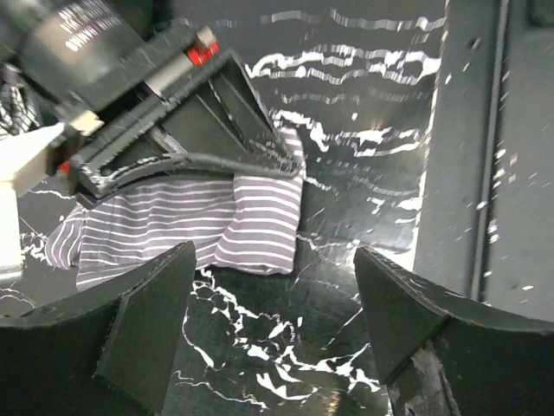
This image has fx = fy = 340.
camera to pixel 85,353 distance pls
Depth: 2.7 in.

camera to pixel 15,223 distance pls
Depth: 5.2 in.

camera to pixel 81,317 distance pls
Depth: 2.7 in.

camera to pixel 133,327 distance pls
Depth: 3.5 in.

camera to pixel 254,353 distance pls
Depth: 8.9 in.

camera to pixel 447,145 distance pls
Depth: 9.1 in.

